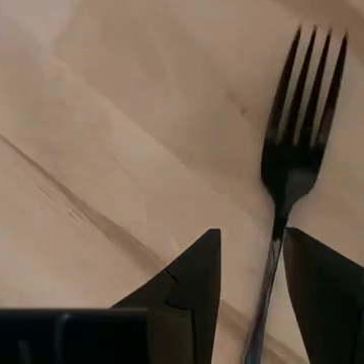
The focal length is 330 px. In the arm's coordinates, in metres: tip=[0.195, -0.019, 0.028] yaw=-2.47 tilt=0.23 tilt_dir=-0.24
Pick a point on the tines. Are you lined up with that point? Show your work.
Tines: at (299, 99)
Going straight down, the gripper lands at: (260, 211)
Error right in the image ≈ 0.015 m
Error up in the image ≈ 0.047 m
Image right, in the arm's axes = (cos(yaw), sin(yaw)) = (cos(-2.47), sin(-2.47)) = (-0.783, -0.622)
Image up, in the arm's axes = (-sin(yaw), cos(yaw)) = (0.622, -0.783)
Move = error right · image right + error up · image up = 0.015 · (-0.783, -0.622) + 0.047 · (0.622, -0.783) = (0.017, -0.046) m
New position = tip + move = (0.195, -0.019) + (0.017, -0.046) = (0.212, -0.065) m
Length of the move = √(0.017² + (-0.046)²) = 0.049 m
Lined up (within 0.02 m)? 0.049 ≥ 0.02, so no
